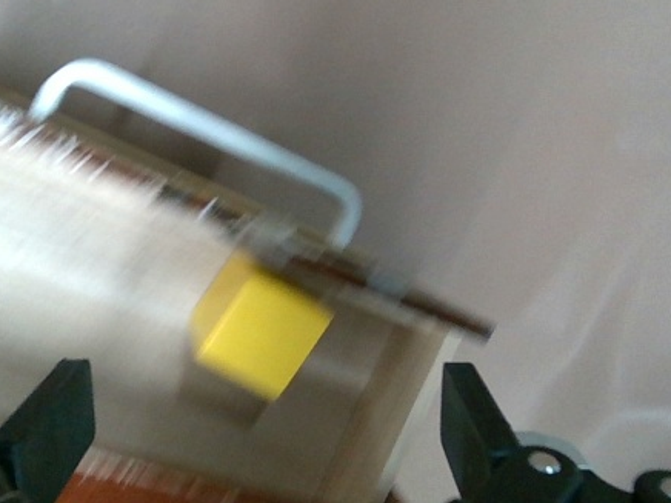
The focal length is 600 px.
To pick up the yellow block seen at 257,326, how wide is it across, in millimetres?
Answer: Approximately 61 millimetres.
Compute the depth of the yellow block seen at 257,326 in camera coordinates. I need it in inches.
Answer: It's 11.7 inches away.
